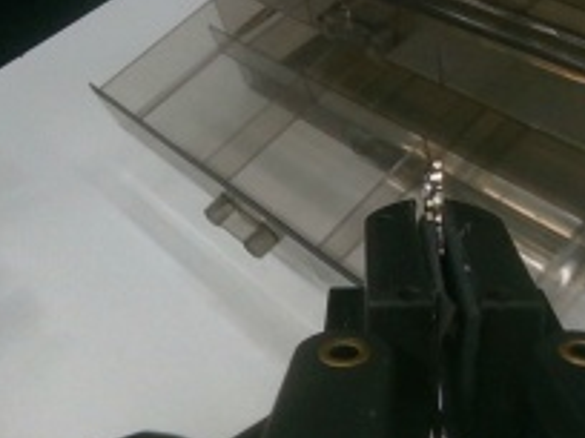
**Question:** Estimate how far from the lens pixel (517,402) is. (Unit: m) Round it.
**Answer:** Roughly 0.08 meters.

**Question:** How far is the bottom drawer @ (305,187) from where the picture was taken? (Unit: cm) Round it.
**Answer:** It's 31 centimeters away.

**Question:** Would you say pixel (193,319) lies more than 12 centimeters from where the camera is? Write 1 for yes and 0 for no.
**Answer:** 1

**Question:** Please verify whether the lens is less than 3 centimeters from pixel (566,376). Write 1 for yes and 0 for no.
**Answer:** 0

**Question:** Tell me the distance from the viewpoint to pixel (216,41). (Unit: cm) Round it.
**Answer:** I'd say 33 centimeters.

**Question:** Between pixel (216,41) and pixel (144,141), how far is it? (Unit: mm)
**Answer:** I'd say 69 millimeters.

